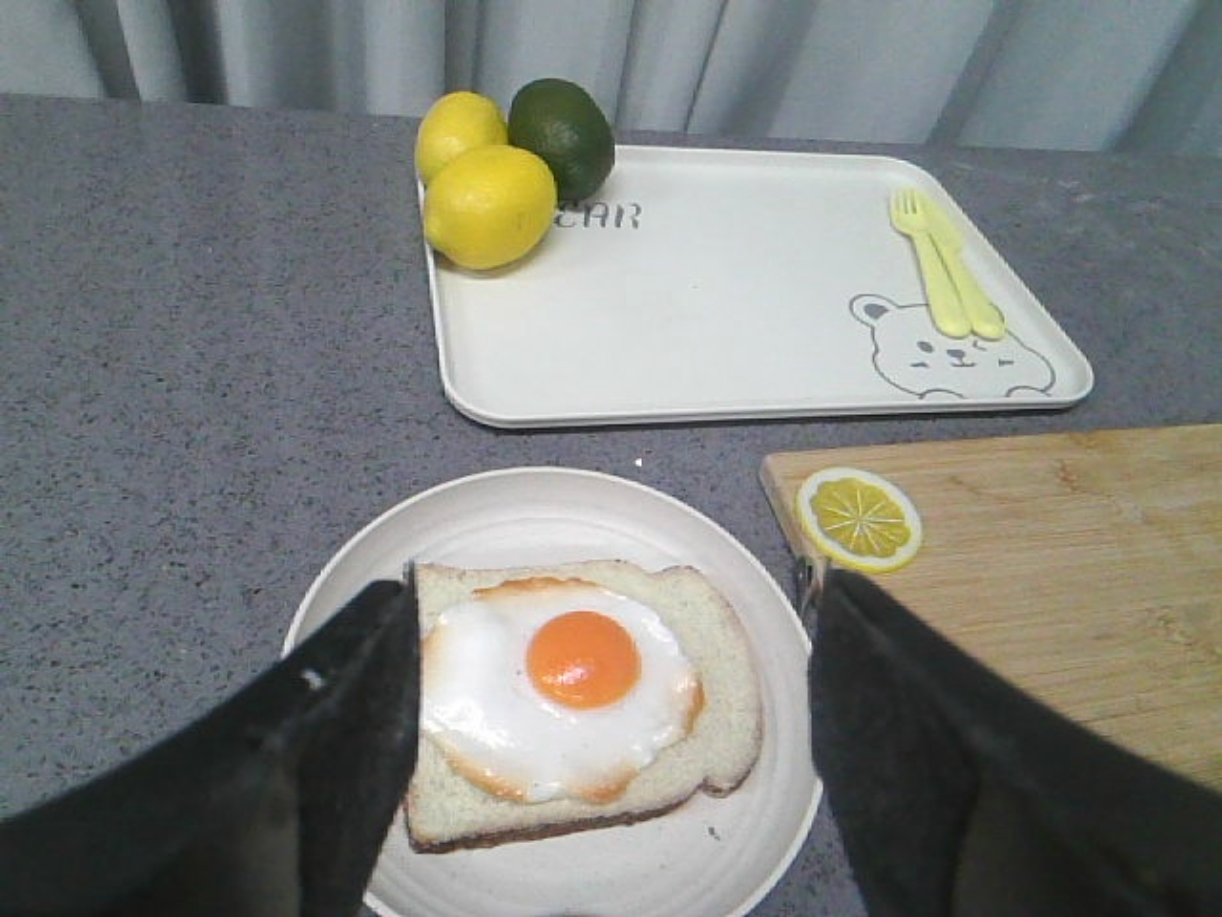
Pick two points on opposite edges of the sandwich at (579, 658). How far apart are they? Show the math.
Actual span ~ 10.2 cm
Opposite edges: (577, 562), (584, 830)
Apparent span = sqrt((584 - 577)**2 + (830 - 562)**2) = 268 px
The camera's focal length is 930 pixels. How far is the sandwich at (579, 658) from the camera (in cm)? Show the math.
Distance = focal length * actual span / apparent span = 930 * 10.2 / 268 = 35.4 cm
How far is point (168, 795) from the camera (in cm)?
7.0
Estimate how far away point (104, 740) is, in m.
0.325
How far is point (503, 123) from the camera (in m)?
0.577
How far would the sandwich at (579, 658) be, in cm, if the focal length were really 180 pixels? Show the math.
Distance = focal length * actual span / apparent span = 180 * 10.2 / 268 = 6.9 cm
